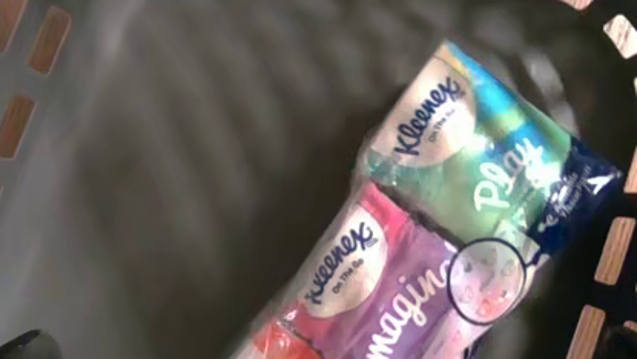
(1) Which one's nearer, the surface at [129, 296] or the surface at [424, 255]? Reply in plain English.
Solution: The surface at [424, 255] is nearer.
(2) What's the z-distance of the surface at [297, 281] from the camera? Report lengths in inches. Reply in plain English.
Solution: Its depth is about 6.6 inches.
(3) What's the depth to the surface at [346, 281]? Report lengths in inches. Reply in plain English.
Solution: Roughly 6.1 inches from the viewpoint.
